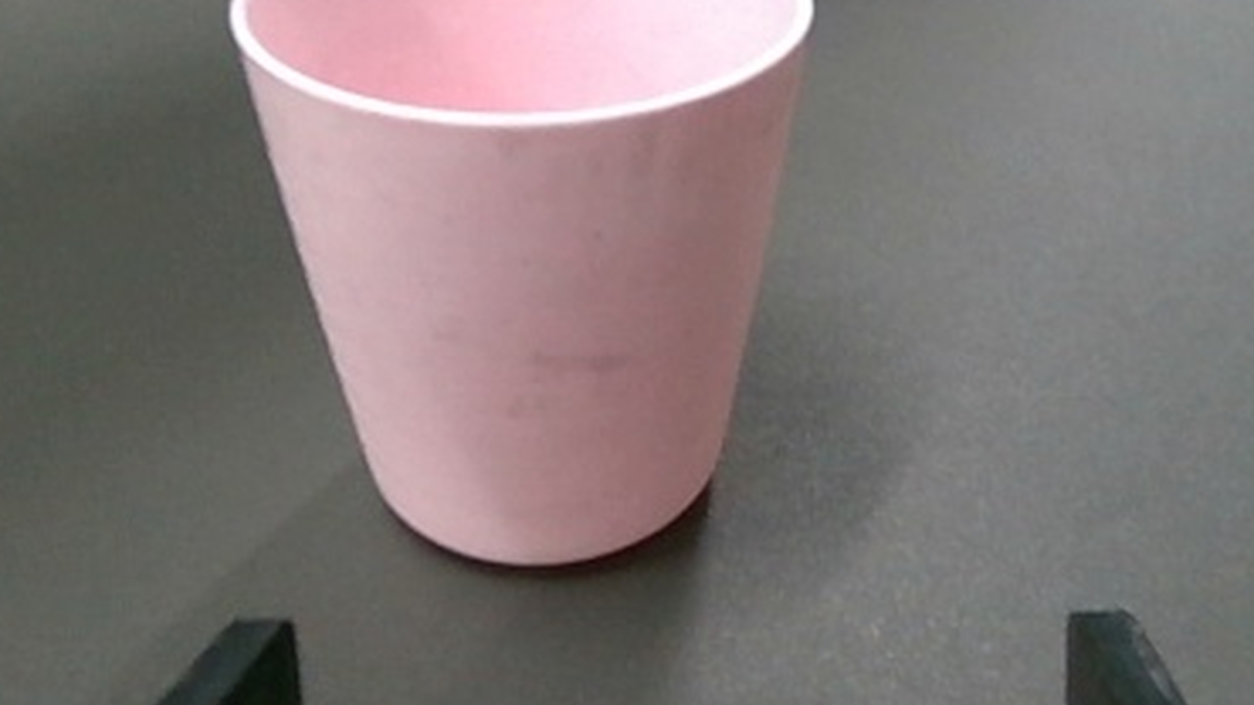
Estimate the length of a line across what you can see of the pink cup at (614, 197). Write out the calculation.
True span ~ 6.5 cm
Edges: (310, 285), (786, 148)
Apparent span = sqrt((786 - 310)**2 + (285 - 148)**2) = 495 px
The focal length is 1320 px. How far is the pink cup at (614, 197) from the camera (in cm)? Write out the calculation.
Depth = focal length * true span / apparent span = 1320 * 6.5 / 495 = 17.3 cm
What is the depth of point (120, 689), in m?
0.173
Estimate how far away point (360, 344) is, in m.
0.174
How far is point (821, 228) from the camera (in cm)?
28.4
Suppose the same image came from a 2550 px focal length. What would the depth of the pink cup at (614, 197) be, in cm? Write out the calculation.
Depth = focal length * true span / apparent span = 2550 * 6.5 / 495 = 33.5 cm
